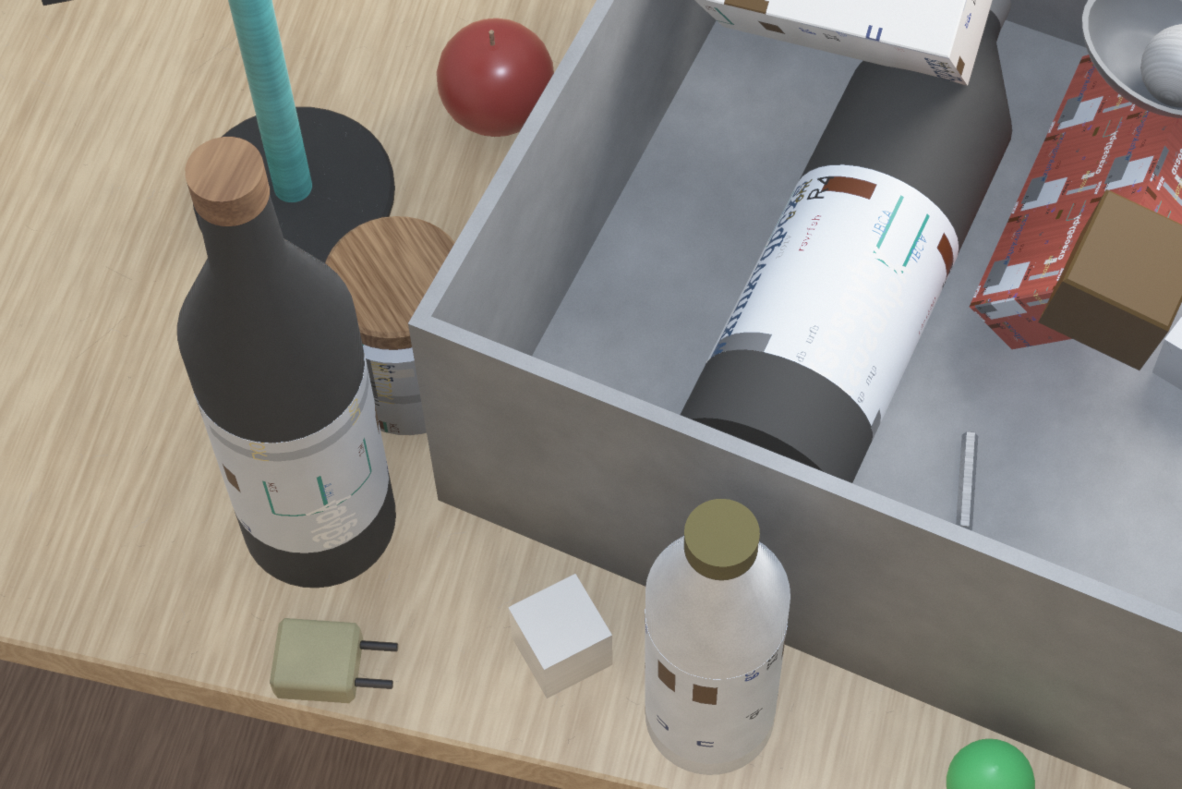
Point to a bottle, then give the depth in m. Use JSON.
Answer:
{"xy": [282, 382], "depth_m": 0.972}

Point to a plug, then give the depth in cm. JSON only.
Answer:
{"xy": [321, 661], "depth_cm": 110.0}

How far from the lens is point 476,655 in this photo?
3.676 feet

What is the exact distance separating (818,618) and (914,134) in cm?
24.8

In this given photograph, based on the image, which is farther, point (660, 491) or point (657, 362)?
point (657, 362)

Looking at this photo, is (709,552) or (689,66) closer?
(709,552)

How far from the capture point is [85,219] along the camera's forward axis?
1.246 m

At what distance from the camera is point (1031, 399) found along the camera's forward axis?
3.868 ft

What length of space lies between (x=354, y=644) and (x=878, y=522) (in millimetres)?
273

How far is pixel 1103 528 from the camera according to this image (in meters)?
1.144

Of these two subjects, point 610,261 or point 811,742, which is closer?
point 811,742

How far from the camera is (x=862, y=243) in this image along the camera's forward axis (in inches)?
44.18

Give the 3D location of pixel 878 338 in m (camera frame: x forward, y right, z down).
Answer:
(1.110, 0.136, -0.026)

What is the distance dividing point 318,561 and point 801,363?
0.246 metres

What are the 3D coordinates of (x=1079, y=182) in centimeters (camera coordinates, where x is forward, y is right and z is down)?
(117.7, 24.5, -10.6)

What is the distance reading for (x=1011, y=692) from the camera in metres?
1.053

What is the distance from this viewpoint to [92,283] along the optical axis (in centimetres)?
122.7

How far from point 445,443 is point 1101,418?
331 millimetres

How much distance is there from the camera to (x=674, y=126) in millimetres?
1265
